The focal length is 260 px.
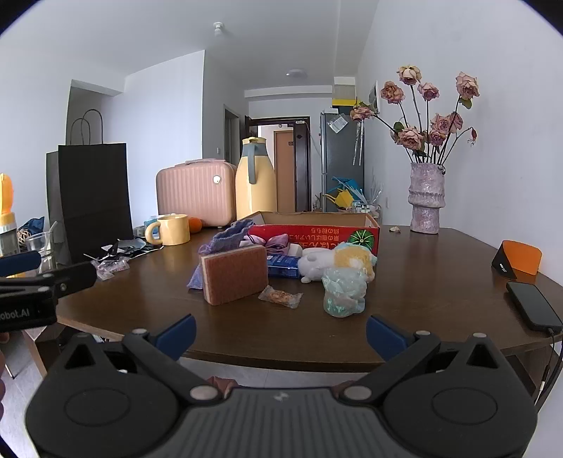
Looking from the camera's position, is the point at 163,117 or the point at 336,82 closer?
the point at 163,117

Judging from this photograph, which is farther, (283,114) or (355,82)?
(283,114)

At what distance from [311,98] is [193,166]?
446.0 centimetres

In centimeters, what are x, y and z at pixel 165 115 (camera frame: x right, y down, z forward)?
(-150.4, -178.5, 278.2)

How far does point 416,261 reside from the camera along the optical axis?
0.525 metres

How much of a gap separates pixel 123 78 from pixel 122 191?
11.746 feet

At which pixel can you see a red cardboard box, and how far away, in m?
[317, 231], 0.556 m

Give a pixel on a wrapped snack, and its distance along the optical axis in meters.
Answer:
(280, 297), 0.367 meters

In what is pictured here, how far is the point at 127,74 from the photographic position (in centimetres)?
264.2

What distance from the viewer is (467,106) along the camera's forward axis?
52.8 centimetres

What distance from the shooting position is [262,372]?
248mm

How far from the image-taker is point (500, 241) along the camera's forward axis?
600 millimetres

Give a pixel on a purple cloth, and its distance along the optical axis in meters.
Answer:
[225,240], 0.368 meters

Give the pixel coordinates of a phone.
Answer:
(533, 305)

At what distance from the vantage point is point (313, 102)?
4369 mm

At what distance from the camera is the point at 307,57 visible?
2.884 m

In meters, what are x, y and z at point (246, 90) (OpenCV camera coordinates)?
(-0.685, -3.093, 4.242)

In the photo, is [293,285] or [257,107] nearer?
[293,285]

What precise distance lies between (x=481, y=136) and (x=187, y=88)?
3.222m

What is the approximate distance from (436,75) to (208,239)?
1251 millimetres

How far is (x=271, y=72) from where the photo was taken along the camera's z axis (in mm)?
3441
